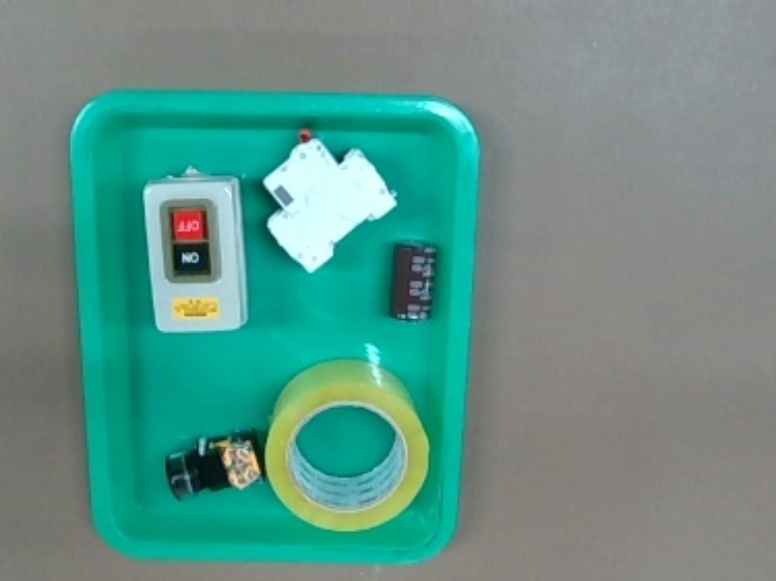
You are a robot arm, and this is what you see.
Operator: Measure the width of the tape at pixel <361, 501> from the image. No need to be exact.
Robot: 107 mm.
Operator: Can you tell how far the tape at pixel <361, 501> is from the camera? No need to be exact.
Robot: 558 mm.
